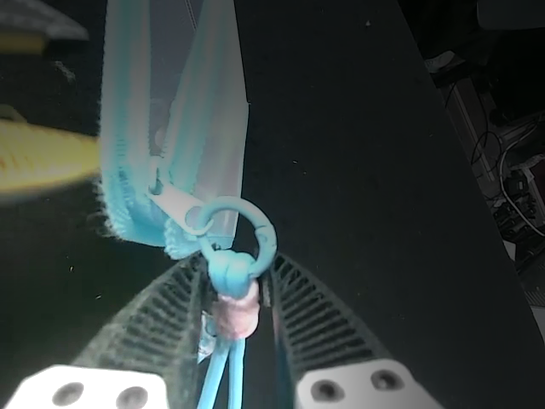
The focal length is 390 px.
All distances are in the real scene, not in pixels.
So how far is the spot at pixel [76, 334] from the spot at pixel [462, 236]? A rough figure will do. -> 380 mm
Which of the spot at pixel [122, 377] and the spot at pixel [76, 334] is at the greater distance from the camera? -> The spot at pixel [76, 334]
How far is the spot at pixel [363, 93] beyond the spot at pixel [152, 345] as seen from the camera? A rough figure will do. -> 311 mm
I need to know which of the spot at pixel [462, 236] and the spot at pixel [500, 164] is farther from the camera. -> The spot at pixel [500, 164]
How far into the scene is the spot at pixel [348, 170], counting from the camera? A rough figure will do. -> 377 mm
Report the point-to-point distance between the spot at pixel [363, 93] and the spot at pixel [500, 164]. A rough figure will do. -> 1382 mm
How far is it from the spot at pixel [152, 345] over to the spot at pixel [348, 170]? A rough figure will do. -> 314 mm
